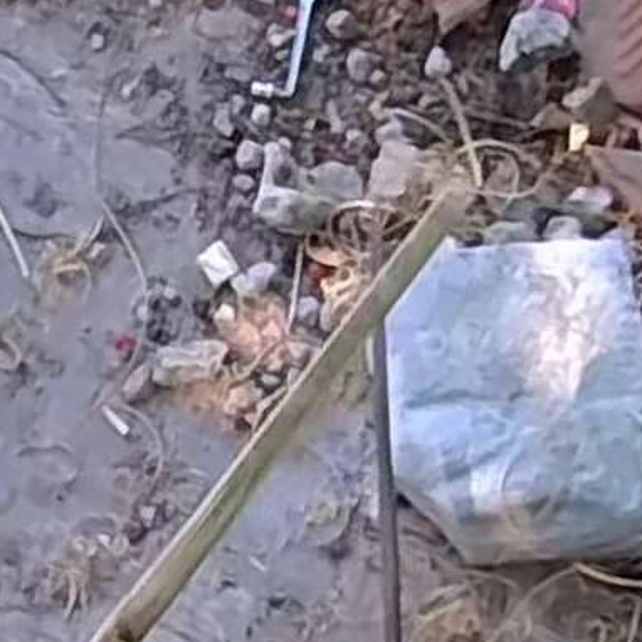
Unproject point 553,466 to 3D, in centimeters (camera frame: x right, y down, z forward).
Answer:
(16.2, 10.2, 87.0)

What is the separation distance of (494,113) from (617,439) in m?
0.33

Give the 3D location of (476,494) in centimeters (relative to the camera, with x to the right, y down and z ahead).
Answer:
(10.9, 12.4, 87.6)

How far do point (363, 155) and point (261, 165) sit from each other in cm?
8.9

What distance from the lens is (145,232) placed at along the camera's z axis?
3.420 ft

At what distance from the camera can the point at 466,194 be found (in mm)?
1030

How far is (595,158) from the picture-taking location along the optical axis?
41.73 inches

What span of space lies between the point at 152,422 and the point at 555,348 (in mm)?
321

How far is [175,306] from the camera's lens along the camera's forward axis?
101.5cm

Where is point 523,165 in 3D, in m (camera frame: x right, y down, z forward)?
(0.172, -0.133, 1.057)

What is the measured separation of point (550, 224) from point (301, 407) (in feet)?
1.64

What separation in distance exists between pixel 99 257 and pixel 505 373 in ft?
1.17

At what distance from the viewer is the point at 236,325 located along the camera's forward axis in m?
1.01

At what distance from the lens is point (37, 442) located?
3.149 feet

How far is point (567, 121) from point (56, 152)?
44.4 centimetres

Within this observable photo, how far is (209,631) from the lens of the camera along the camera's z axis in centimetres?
90.9

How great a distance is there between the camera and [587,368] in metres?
0.91

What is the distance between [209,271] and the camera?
102.6 centimetres
